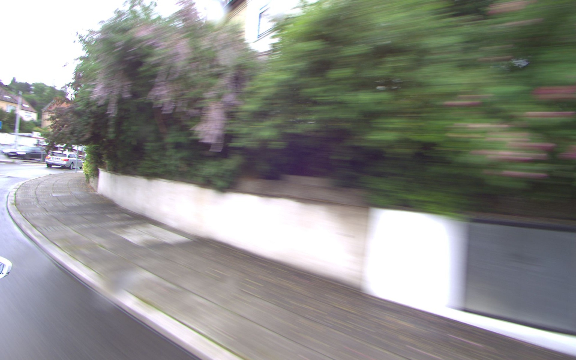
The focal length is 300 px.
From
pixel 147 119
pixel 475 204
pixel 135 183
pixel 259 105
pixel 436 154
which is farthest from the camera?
pixel 135 183

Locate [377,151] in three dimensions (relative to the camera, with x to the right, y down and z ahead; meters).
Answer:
(1.19, -0.48, 4.00)

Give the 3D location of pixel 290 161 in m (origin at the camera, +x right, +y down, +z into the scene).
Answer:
(0.02, -0.46, 5.39)

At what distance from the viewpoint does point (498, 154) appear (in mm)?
2841

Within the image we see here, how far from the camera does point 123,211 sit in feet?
27.8

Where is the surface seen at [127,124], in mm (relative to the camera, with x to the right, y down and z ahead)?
(-3893, -1460, 7129)

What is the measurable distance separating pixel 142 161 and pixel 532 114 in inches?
315

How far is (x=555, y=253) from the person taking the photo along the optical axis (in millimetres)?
3303

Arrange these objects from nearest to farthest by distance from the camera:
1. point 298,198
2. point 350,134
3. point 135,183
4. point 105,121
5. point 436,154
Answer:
point 436,154
point 350,134
point 298,198
point 105,121
point 135,183

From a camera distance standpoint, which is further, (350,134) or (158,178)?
(158,178)

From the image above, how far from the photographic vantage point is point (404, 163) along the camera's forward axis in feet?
13.4

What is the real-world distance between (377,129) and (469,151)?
105cm

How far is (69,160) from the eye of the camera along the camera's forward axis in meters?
25.8

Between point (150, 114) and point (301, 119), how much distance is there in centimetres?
413

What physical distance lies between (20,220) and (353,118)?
282 inches

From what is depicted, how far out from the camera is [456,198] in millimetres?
3814

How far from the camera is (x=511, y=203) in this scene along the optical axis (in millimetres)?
3781

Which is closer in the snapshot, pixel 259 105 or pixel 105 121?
pixel 259 105

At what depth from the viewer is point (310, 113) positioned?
426 centimetres

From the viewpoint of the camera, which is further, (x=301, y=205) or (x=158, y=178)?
(x=158, y=178)

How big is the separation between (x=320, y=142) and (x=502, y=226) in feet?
9.97

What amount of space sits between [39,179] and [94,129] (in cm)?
1153

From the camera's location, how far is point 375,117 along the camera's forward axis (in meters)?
3.77
